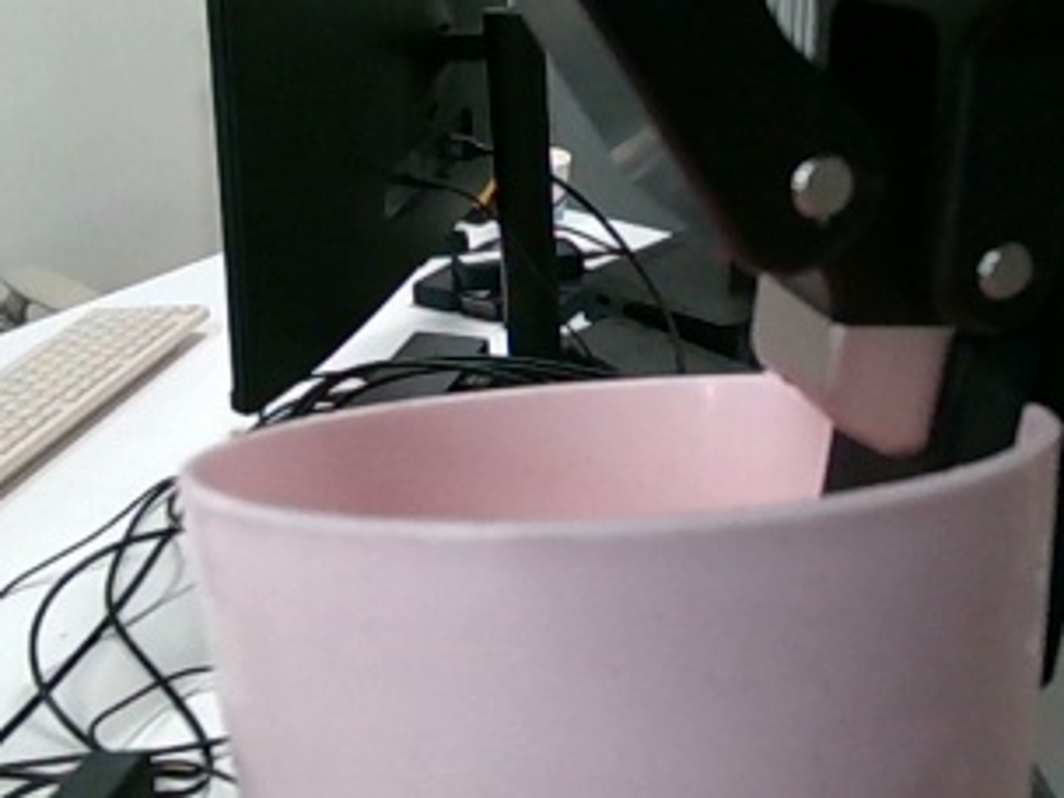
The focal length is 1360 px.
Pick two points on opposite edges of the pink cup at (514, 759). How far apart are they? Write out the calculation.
True span ≈ 6.4 cm
Edge pixels: (236, 759), (1030, 759)
Apparent span = 1030 − 236 = 794 px
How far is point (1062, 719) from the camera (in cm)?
75.5
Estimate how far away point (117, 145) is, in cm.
255.4
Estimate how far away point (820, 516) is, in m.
0.091
